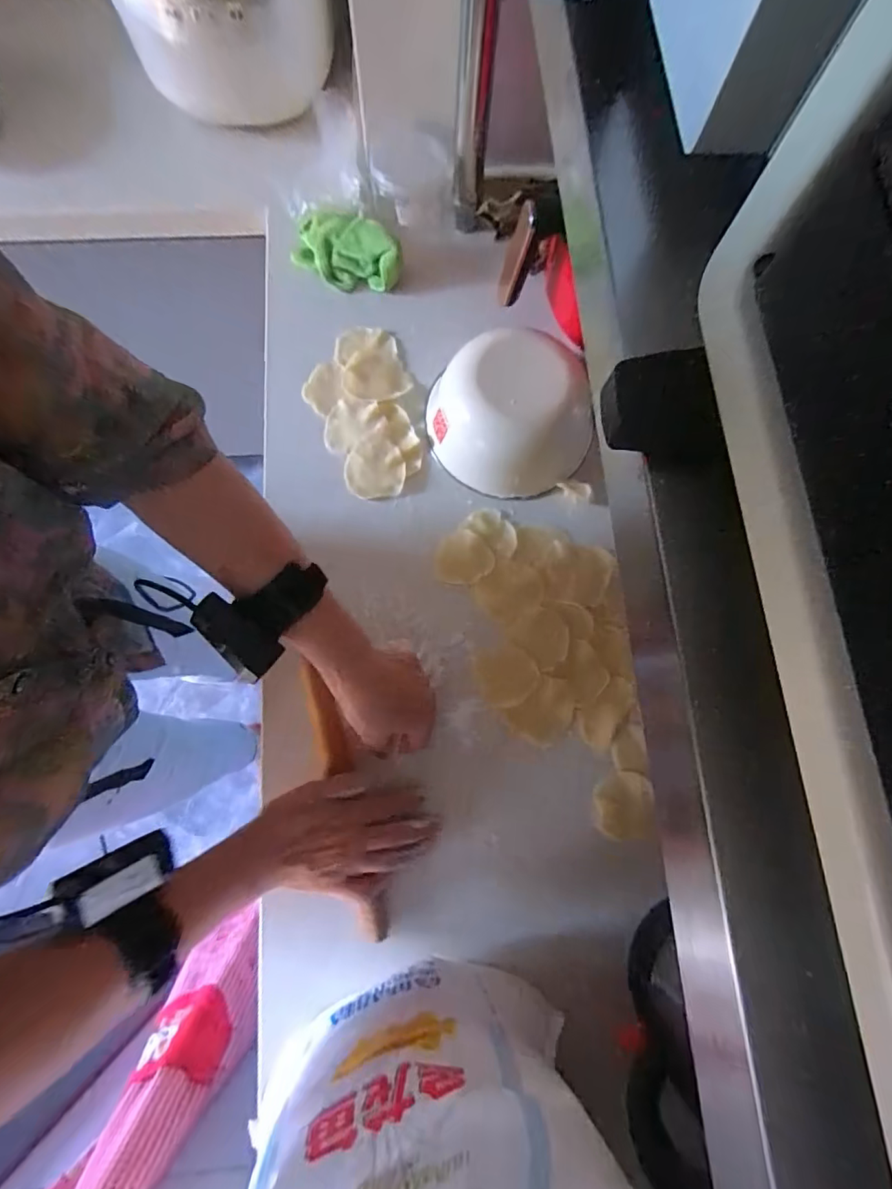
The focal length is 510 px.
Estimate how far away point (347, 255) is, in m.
0.586
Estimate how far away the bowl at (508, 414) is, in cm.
55.0
